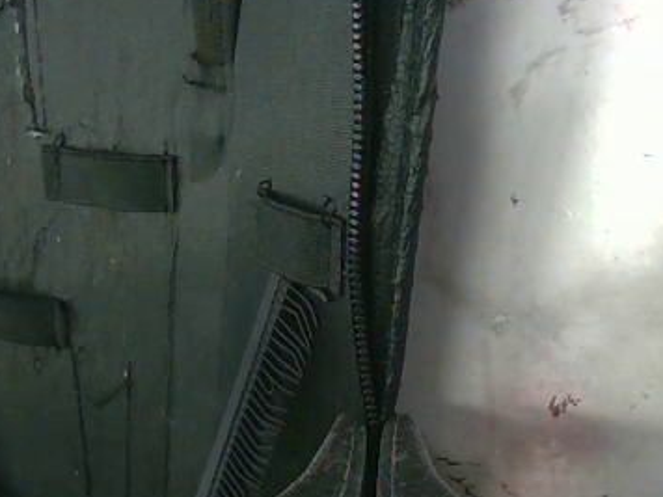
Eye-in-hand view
Question: Is the tool tip left of the strap at column 30, row 321? (Y/N)
Answer: N

Question: how far is the strap at column 30, row 321 in front of gripper along the direction its pointing
Report lengths in inches. No need to be exact.
Answer: 3 inches

